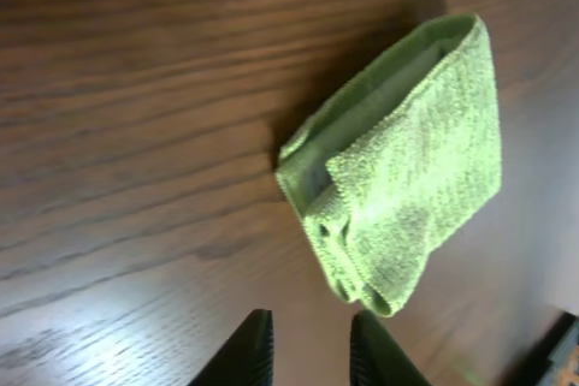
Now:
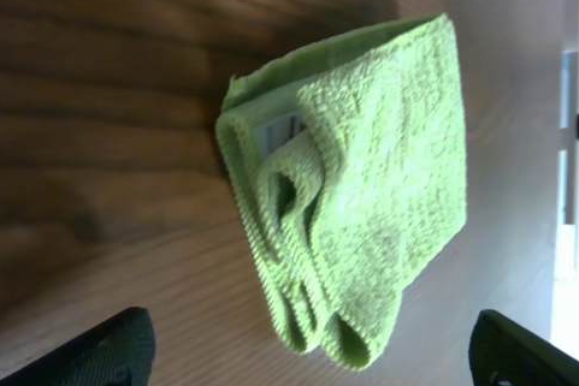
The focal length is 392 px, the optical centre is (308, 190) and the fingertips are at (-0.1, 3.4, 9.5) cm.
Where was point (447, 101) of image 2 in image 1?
[471, 112]
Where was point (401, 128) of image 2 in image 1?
[421, 150]
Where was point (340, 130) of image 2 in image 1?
[359, 186]
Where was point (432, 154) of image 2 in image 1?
[458, 152]
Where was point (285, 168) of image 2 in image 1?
[320, 220]
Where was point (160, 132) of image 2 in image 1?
[240, 185]
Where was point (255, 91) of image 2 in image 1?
[300, 146]
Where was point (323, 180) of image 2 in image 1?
[350, 212]
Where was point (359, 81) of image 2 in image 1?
[373, 150]
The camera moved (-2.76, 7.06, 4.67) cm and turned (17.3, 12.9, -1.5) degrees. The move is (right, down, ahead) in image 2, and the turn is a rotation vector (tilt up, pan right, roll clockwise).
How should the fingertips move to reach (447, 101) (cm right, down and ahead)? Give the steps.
Same point in image 1: (471, 112)
Lens distortion: small
Without the rotation = (471, 112) rotated by (-17.3, -12.9, 1.5) degrees = (373, 236)
Parallax in y = 236 - 101 = 135 px
Pixels from centre = 236 - 190 = 46 px
Depth = (focal length * move down - pixels from centre * move ahead) / parallax = (392 * 7.06 - 46 * 4.67) / 135 = (2767.52 - 214.82) / 135 = 2552.7 / 135 = 18.9 cm
Right of the camera = (x - centre x) * depth / focal length = (447 - 308) * 18.9 / 392 = 6.7 cm
Down from the camera = (y - centre y) * depth / focal length = (101 - 190) * 18.9 / 392 = -4.3 cm
Offset = (right, down, depth) - fingertips = (6.7, -4.3, 18.9) - (-0.1, 3.4, 9.5) = (6.8, -7.7, 9.4) cm
Would closing now pinch that exact spot? no
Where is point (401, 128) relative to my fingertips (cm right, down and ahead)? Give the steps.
Same point in image 1: (421, 150)
Lens distortion: small
Without the rotation = (421, 150) rotated by (-17.3, -12.9, 1.5) degrees = (330, 271)
Parallax in y = 271 - 128 = 143 px
Pixels from centre = 271 - 190 = 81 px
Depth = (focal length * move down - pixels from centre * move ahead) / parallax = (392 * 7.06 - 81 * 4.67) / 143 = (2767.52 - 378.27) / 143 = 2389.25 / 143 = 16.7 cm
Right of the camera = (x - centre x) * depth / focal length = (401 - 308) * 16.7 / 392 = 4.0 cm
Down from the camera = (y - centre y) * depth / focal length = (128 - 190) * 16.7 / 392 = -2.6 cm
Offset = (right, down, depth) - fingertips = (4.0, -2.6, 16.7) - (-0.1, 3.4, 9.5) = (4.1, -6.0, 7.2) cm
Would closing now pinch that exact spot? no
